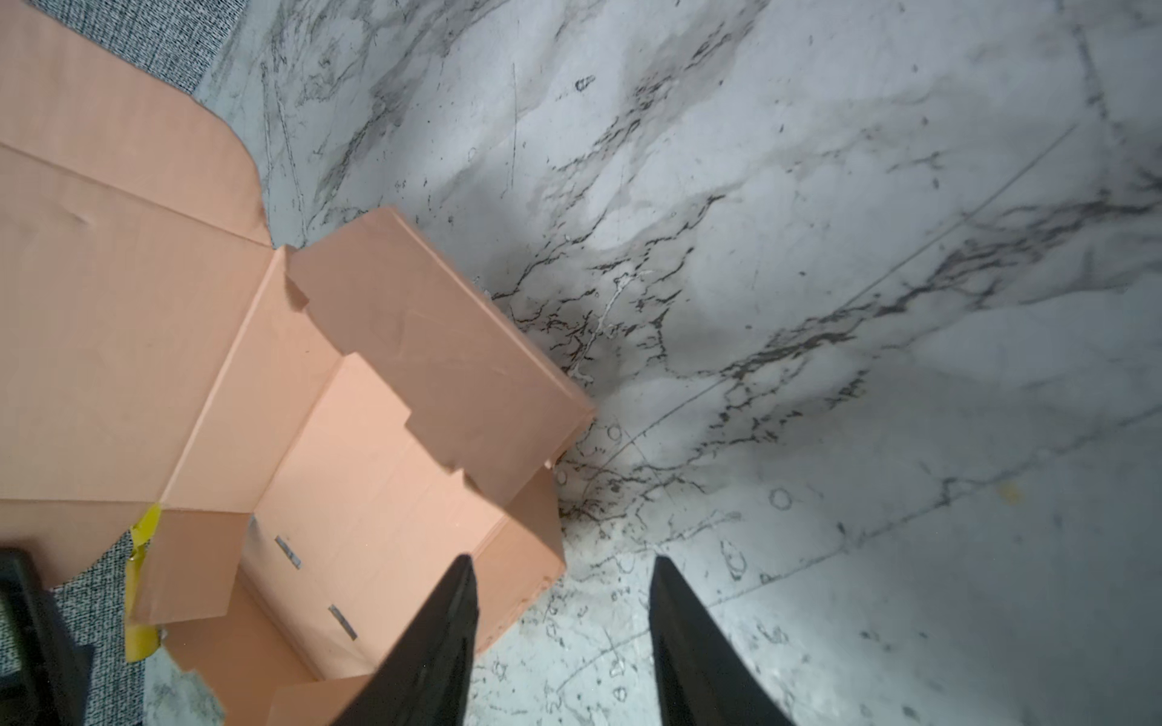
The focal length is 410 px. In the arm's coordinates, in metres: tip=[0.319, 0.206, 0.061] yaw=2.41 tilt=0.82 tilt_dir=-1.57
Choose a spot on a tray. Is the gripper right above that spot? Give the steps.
Tray: at (351, 503)
Going straight down, the gripper lands at: (656, 530)
Error right in the image ≈ -0.134 m
Error up in the image ≈ -0.005 m, ignoring height (the point only appears above the landing spot because of the viewpoint)
Image right, in the arm's axes = (cos(yaw), sin(yaw)) = (cos(2.41), sin(2.41)) = (-0.744, 0.668)
Image up, in the arm's axes = (-sin(yaw), cos(yaw)) = (-0.668, -0.744)
Move = error right × image right + error up × image up = -0.134 × (-0.744, 0.668) + (-0.005) × (-0.668, -0.744) = (0.103, -0.086) m
New position = tip + move = (0.319, 0.206) + (0.103, -0.086) = (0.422, 0.120) m
Length of the move = √(0.103² + (-0.086)²) = 0.134 m
Lined up (within 0.02 m)? 0.134 ≥ 0.02, so no
